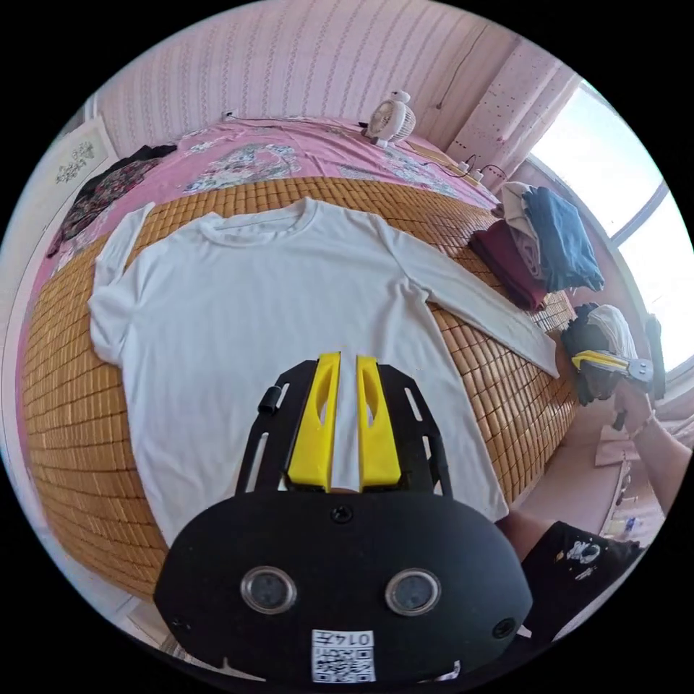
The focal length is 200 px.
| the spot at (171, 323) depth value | 12.6 in |
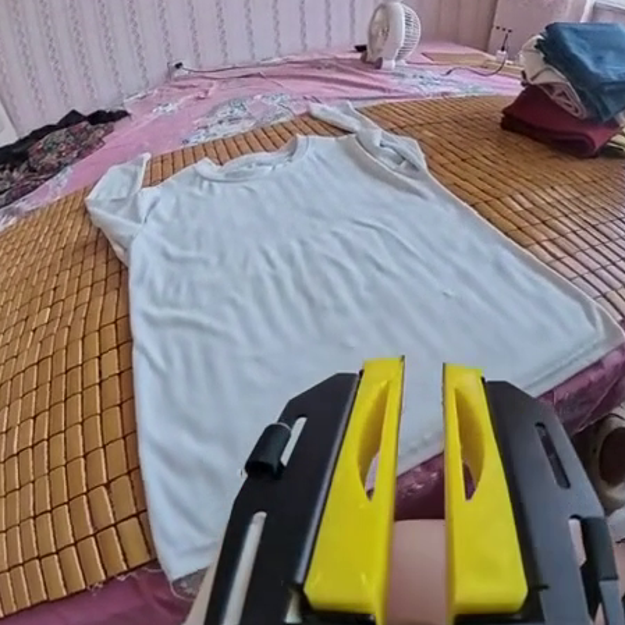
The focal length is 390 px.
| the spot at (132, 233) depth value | 31.8 in |
